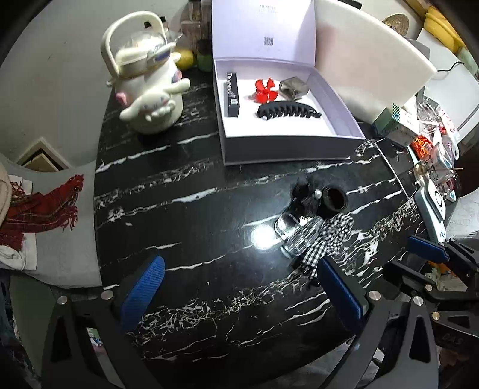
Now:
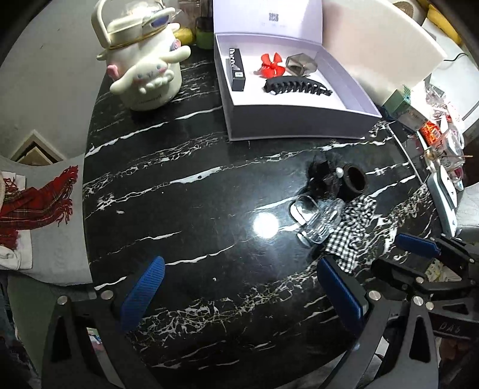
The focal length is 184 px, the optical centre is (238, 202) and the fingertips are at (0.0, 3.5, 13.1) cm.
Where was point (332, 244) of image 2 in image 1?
[309, 256]
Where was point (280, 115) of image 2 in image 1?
[268, 143]
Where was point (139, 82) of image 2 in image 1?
[145, 111]
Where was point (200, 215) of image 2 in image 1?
[197, 230]
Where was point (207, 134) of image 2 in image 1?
[205, 158]
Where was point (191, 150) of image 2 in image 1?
[190, 172]
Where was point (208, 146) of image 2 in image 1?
[205, 170]
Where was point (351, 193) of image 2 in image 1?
[330, 212]
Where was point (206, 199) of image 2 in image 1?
[202, 216]
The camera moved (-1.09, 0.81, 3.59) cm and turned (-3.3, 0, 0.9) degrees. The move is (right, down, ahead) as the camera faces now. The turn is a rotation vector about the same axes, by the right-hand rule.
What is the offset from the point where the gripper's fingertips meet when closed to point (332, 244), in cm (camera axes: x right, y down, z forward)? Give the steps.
In image 1: (309, 256)
Lens distortion: too large to triangulate
Depth ≈ 16.1 cm
Right of the camera ≈ 9.2 cm
Down from the camera ≈ 4.1 cm
From the fingertips = (right, down, depth) - fingertips = (9.2, 4.1, 16.1) - (0.0, 3.5, 13.1) = (9.2, 0.6, 3.0) cm
Is that point where the fingertips would close? no
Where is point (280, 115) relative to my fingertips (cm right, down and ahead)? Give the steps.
In image 1: (268, 143)
Lens distortion: too large to triangulate
Depth ≈ 18.5 cm
Right of the camera ≈ 4.7 cm
Down from the camera ≈ -9.7 cm
From the fingertips = (right, down, depth) - fingertips = (4.7, -9.7, 18.5) - (0.0, 3.5, 13.1) = (4.7, -13.2, 5.4) cm
Is that point where the fingertips would close? no
